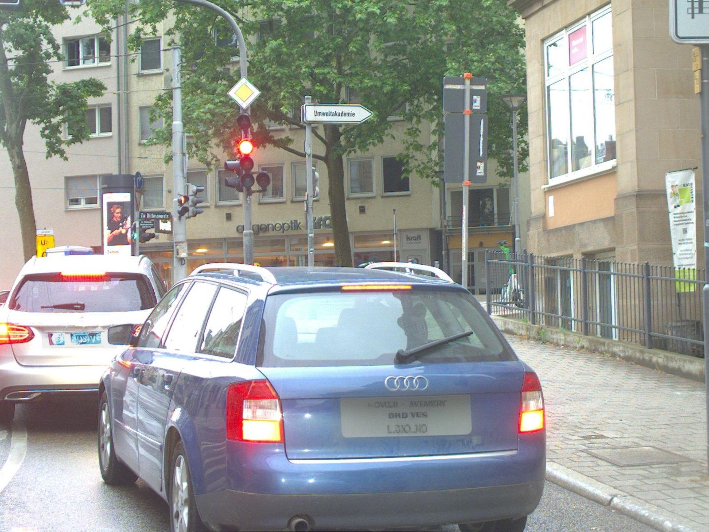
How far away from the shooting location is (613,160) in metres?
20.7

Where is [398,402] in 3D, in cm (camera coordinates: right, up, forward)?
(19, -59, 662)

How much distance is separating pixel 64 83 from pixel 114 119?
11789mm

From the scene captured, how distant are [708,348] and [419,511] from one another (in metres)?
12.5

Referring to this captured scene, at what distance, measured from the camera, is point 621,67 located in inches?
909

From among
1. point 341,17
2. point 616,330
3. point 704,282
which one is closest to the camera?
point 704,282

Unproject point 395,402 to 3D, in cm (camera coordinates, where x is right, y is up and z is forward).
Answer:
(18, -59, 665)

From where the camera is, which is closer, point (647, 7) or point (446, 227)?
point (647, 7)

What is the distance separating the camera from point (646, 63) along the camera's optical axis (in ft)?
63.3

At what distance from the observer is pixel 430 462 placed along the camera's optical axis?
6.66m

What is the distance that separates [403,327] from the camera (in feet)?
23.1

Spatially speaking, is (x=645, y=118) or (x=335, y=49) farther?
(x=335, y=49)

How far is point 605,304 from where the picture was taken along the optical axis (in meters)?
20.9

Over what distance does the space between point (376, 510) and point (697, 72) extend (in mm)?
13890

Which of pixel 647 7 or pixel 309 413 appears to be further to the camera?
pixel 647 7

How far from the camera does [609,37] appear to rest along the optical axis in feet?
75.7

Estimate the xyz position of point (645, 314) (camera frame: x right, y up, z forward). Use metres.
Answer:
(3.68, -0.62, 19.29)

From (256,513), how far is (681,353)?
10.8m

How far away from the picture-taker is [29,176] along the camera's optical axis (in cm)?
6608

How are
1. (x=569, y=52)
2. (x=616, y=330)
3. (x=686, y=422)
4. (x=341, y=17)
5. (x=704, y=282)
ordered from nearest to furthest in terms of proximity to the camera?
(x=686, y=422)
(x=704, y=282)
(x=616, y=330)
(x=569, y=52)
(x=341, y=17)

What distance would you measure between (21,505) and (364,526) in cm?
330

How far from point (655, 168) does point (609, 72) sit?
165 inches

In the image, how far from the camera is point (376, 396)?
6681 mm
